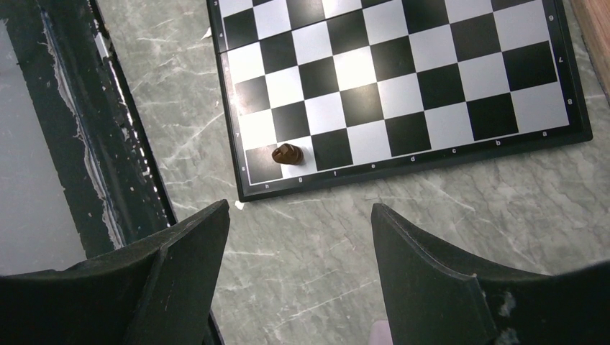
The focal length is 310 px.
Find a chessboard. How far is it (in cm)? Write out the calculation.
Location: (405, 86)
Edges: (223, 101), (570, 42)
Apparent size = √((570 - 223)² + (101 - 42)²) = 352 px
Actual size ≈ 28.0 cm
Distance = focal length · actual size / apparent size = 310 · 28.0 / 352 = 24.7 cm
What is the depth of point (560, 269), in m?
0.24
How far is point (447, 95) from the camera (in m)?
0.24
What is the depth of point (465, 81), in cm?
24.1
